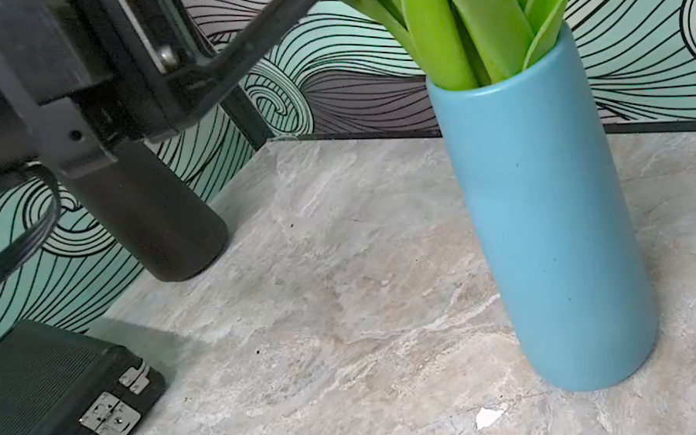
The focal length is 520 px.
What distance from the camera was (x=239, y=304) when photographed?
0.629 meters

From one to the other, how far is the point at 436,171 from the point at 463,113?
38.6 centimetres

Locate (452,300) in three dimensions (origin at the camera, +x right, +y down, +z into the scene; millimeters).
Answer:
(94, 69, 460)

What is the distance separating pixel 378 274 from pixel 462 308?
0.117m

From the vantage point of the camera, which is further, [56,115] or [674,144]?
[674,144]

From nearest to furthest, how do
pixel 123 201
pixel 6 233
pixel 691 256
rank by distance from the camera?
pixel 691 256
pixel 123 201
pixel 6 233

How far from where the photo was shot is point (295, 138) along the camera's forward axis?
3.007ft

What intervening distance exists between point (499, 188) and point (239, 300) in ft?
1.430

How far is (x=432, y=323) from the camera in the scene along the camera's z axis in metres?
0.453

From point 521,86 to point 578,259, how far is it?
98 mm

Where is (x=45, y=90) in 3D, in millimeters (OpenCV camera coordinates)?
(-76, -30, 174)

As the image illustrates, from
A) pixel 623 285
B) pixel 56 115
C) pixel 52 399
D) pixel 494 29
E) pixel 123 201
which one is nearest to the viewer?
pixel 56 115

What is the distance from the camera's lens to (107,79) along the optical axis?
0.184 meters

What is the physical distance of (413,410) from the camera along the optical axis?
0.401 meters

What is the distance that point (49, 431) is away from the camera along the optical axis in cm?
51.1

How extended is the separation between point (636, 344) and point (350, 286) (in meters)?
0.306

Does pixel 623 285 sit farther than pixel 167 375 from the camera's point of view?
No

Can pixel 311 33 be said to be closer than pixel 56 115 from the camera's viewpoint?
No

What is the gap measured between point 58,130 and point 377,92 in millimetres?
590

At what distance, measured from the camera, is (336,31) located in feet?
2.361

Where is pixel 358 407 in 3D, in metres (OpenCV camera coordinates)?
(0.011, 0.146, 0.433)

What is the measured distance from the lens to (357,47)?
71.4 centimetres

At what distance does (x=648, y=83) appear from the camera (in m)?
0.485
